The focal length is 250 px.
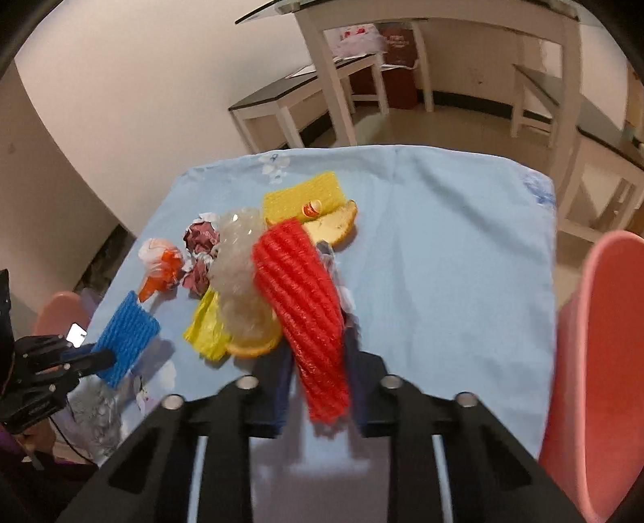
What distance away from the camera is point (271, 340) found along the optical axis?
0.144 metres

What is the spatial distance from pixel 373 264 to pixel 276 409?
130 mm

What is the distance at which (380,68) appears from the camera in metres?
1.161

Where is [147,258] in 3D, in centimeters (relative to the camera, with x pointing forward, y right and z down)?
(21.3, -18.1, -0.5)

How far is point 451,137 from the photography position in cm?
107.1

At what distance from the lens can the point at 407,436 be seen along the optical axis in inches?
2.01

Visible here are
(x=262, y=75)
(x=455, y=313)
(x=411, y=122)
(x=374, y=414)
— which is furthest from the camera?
(x=411, y=122)

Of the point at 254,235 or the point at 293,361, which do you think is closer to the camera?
the point at 293,361

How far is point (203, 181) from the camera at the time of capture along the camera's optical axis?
33.7cm

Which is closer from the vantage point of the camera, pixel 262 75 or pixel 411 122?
pixel 262 75

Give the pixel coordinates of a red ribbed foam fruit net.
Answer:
(305,302)

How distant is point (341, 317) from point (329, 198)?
13.6 centimetres

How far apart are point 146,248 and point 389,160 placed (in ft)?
0.896

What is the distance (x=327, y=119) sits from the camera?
4.636ft

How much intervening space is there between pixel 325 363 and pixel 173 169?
100.0cm

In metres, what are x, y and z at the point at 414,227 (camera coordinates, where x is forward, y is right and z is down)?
(0.184, 0.072, -0.027)

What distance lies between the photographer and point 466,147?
3.254 feet

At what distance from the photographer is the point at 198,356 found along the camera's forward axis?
0.175 metres
